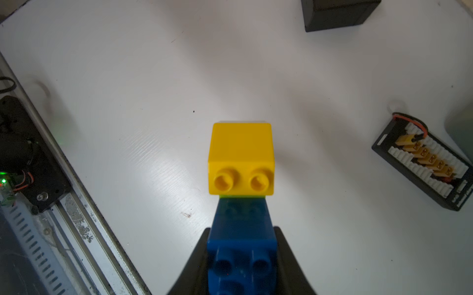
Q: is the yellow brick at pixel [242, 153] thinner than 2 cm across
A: No
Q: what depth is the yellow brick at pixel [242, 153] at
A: Maybe 8.7 cm.
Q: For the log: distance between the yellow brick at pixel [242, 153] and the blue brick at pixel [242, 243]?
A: They're about 3.9 cm apart.
